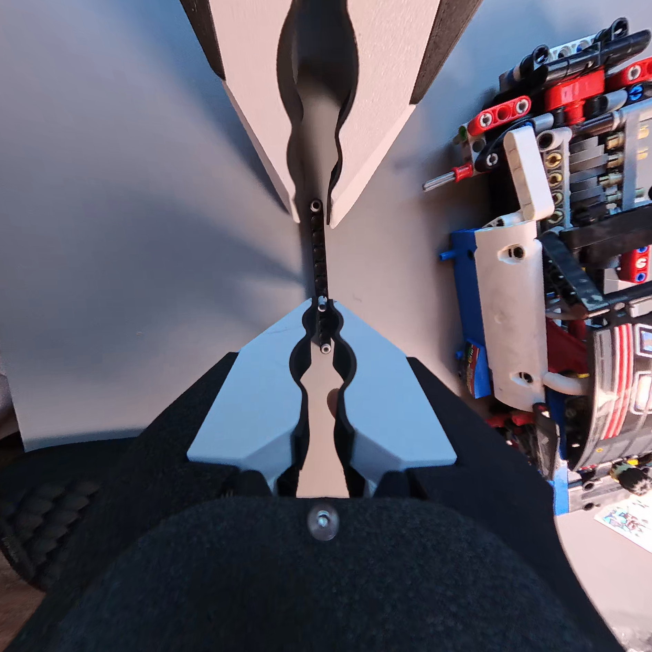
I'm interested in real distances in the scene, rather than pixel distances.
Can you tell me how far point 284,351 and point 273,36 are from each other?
9.6cm

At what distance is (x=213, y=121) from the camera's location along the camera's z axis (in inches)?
5.44

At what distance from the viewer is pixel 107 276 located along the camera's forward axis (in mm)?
156

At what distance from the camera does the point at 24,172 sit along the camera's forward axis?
0.139 metres

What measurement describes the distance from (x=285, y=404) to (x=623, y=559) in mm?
391

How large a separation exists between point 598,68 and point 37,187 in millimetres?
263

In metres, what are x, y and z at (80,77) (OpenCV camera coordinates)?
(-0.114, -0.115, 0.130)

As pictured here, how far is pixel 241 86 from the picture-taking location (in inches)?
3.72

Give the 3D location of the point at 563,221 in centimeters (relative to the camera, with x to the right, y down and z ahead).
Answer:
(10.9, -4.7, 12.8)

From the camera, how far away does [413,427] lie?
7.1cm

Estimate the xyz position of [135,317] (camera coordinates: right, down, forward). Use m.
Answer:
(-0.113, -0.004, 0.164)

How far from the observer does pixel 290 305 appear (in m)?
0.168

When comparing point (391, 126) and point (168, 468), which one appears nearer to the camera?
point (168, 468)

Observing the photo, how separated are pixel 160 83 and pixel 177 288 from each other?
0.098 meters

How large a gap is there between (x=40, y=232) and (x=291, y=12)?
0.162m

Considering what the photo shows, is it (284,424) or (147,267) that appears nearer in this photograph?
(284,424)

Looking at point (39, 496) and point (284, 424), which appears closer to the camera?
point (284, 424)

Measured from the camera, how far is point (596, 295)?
4.25 inches

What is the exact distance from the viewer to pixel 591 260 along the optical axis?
0.118 metres

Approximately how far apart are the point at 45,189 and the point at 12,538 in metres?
0.223

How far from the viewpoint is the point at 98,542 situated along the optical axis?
0.162 ft

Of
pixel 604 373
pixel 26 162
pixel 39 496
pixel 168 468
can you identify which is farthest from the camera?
pixel 39 496

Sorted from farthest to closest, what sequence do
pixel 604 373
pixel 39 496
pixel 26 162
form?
pixel 39 496 > pixel 26 162 > pixel 604 373
